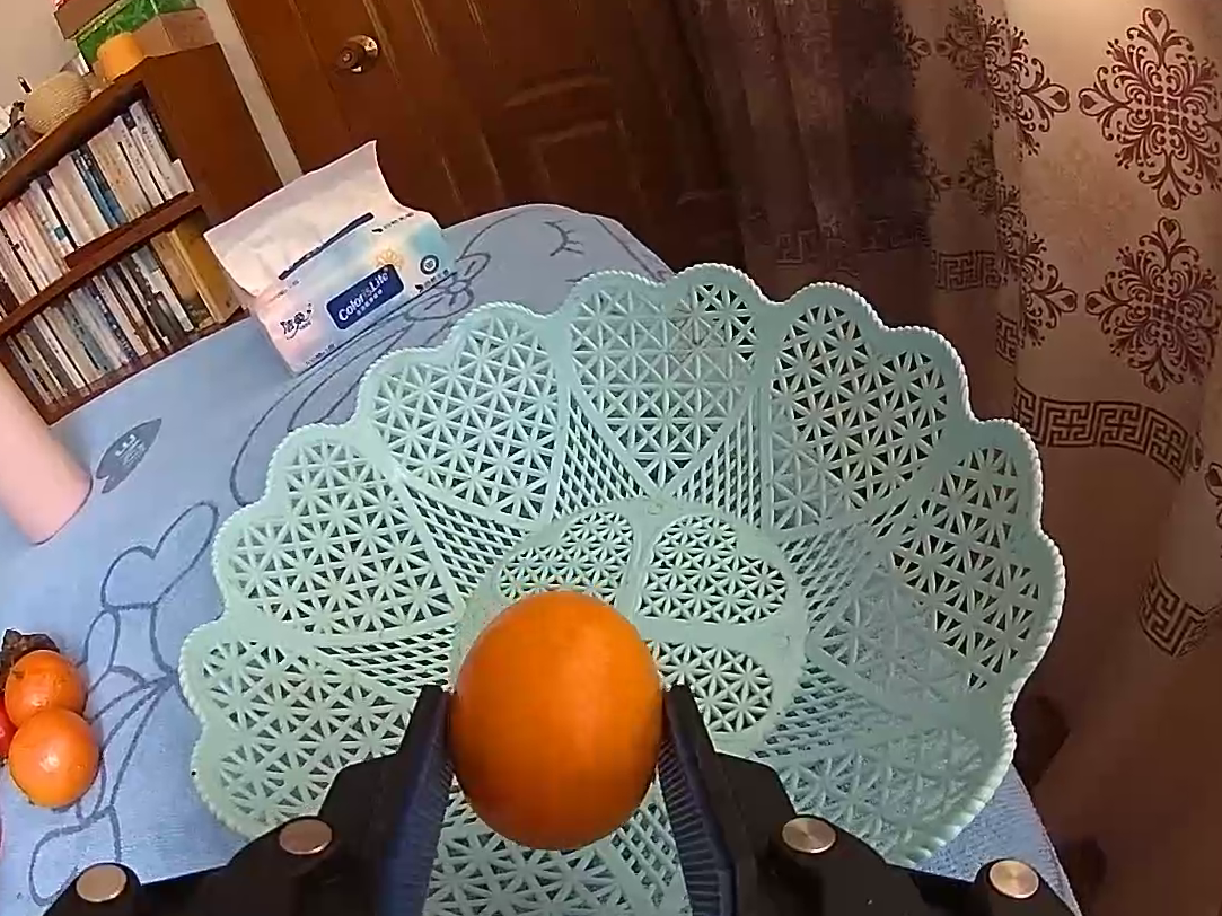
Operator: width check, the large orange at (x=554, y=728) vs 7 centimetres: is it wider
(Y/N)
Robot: N
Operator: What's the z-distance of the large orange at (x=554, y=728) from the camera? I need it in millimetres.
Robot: 103
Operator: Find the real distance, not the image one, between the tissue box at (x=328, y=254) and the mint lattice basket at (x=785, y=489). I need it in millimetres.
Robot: 317
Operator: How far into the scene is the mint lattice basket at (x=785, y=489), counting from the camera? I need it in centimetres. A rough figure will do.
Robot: 20
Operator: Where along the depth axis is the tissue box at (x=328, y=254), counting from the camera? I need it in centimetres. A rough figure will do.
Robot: 39
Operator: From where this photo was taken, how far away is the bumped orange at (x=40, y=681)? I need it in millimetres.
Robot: 228
